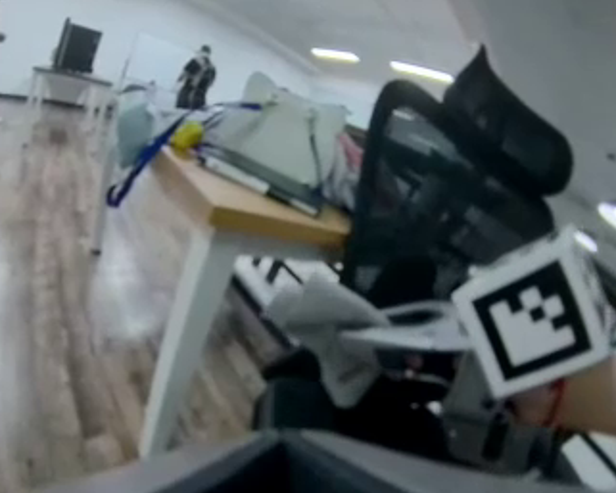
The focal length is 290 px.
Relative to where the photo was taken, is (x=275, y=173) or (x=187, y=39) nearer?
(x=275, y=173)

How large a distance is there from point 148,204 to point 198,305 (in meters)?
1.960

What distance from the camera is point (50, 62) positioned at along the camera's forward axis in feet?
6.029

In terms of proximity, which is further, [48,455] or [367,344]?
[48,455]

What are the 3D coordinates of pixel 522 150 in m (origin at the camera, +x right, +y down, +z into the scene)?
(0.425, -0.200, 0.509)

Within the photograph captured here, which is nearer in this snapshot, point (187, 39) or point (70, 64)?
point (70, 64)

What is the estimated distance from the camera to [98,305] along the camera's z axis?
0.959m

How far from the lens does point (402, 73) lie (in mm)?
4655

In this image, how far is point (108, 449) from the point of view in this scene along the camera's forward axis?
536mm

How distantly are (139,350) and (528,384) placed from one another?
3.571ft

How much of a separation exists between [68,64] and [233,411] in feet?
10.619

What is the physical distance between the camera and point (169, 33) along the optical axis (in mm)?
3845

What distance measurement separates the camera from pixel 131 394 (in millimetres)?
720

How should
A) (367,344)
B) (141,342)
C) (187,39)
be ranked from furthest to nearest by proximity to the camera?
(187,39) > (141,342) > (367,344)

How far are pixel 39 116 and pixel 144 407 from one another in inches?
181.10

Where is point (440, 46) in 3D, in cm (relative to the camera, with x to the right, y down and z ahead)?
(193.0, -290.8, 370.6)

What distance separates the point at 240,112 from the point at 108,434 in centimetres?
88.3

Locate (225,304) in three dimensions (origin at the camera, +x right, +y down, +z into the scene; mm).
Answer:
(-412, 285, 1379)

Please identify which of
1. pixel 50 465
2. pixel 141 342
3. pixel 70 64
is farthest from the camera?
pixel 70 64

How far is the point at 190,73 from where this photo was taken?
155.04 inches

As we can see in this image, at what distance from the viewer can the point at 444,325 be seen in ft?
0.639

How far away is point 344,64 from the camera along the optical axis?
17.203 ft

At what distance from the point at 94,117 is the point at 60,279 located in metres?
3.743
